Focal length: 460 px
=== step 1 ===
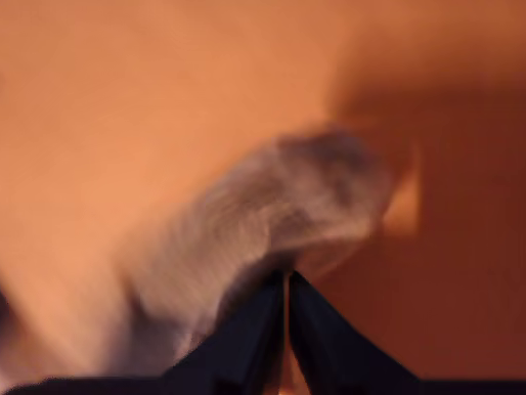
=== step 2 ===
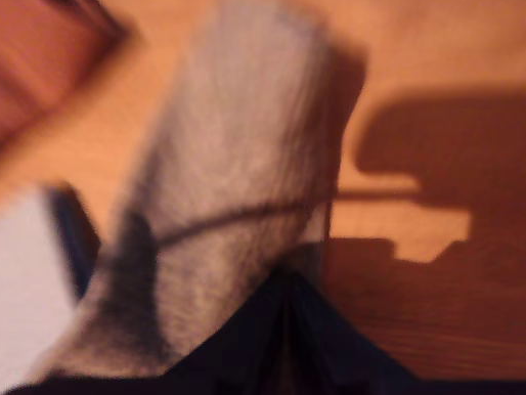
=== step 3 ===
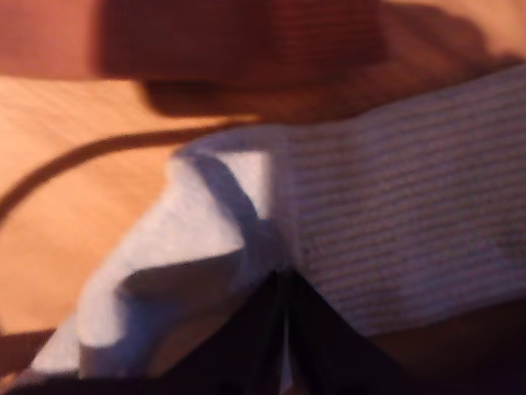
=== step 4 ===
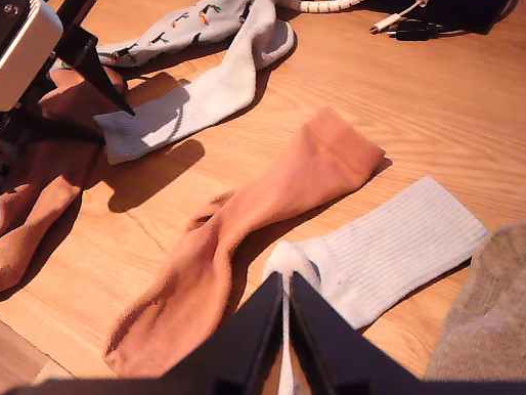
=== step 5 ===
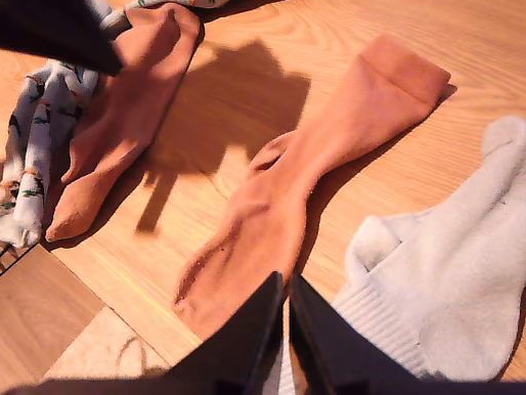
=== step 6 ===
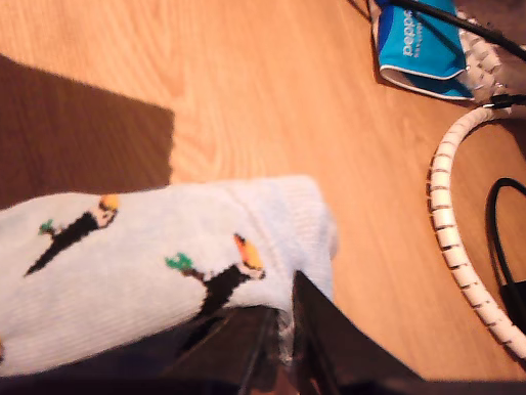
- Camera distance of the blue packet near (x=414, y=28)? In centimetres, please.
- approximately 31.1 cm
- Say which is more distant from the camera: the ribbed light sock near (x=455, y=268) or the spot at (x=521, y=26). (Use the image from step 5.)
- the spot at (x=521, y=26)
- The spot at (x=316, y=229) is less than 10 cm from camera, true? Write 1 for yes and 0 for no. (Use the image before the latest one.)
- 0
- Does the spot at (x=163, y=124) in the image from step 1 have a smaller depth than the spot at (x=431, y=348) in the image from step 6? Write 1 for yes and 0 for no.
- 1
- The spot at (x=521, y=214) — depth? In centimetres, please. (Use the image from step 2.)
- approximately 13.9 cm
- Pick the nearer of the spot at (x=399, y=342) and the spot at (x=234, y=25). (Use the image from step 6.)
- the spot at (x=399, y=342)
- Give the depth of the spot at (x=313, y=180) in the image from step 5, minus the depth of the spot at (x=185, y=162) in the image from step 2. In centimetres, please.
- 15.1 cm
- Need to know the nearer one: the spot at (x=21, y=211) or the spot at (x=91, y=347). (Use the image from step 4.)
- the spot at (x=91, y=347)
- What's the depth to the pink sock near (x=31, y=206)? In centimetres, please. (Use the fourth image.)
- approximately 39.6 cm
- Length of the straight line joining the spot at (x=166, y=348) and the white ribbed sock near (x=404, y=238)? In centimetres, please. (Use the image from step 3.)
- approximately 7.0 cm
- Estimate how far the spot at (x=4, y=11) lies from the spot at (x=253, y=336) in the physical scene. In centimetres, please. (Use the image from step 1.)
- approximately 16.9 cm
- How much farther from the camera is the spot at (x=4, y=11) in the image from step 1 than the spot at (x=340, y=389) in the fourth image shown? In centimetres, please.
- 11.5 cm
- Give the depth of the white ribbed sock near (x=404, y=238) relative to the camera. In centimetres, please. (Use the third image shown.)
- approximately 12.9 cm
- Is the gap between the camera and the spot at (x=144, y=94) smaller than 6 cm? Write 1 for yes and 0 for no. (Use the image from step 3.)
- 0
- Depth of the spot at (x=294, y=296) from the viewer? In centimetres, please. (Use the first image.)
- approximately 11.2 cm
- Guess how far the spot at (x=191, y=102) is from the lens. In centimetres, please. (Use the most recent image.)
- approximately 24.0 cm
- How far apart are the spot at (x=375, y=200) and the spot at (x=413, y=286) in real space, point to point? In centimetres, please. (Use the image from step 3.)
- approximately 2.8 cm
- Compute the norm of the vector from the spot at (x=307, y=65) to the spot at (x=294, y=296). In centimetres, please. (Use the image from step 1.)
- approximately 10.0 cm
